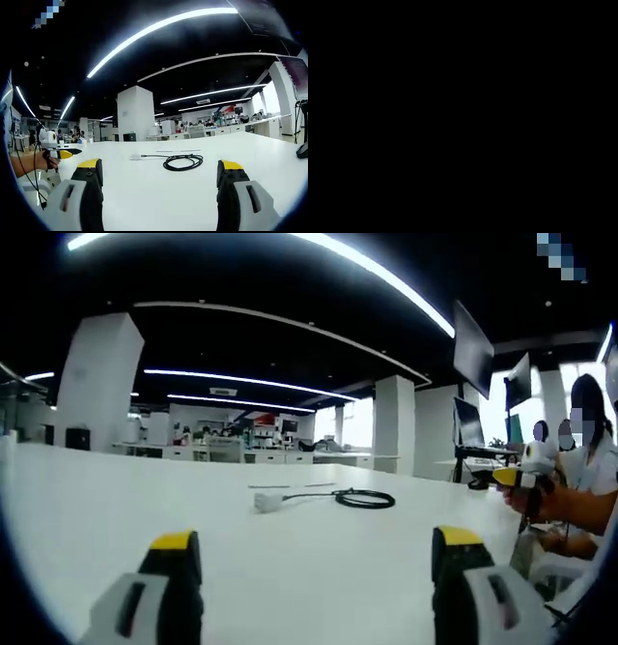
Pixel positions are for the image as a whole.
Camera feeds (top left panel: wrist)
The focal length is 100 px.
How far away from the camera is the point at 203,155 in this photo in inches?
16.65

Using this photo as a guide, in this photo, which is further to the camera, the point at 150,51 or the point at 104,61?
the point at 150,51

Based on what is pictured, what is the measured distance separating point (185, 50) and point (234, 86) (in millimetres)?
3542

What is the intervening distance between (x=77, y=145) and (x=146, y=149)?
1150 millimetres

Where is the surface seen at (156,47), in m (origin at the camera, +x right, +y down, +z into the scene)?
(-0.074, -1.709, 2.049)

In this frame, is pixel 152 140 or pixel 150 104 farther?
pixel 150 104

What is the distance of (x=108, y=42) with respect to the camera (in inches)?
62.50

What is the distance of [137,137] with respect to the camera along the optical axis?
3.278 meters

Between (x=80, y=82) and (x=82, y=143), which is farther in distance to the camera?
(x=80, y=82)

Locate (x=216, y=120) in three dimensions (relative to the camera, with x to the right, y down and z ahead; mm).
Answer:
(3254, 171, 5273)

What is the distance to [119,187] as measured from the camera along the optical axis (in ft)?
0.642

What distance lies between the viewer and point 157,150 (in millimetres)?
703

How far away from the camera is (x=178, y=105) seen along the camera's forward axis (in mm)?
5388

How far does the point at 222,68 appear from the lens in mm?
2797

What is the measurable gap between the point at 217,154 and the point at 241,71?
4258 millimetres

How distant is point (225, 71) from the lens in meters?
2.945

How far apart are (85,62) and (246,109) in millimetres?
7985
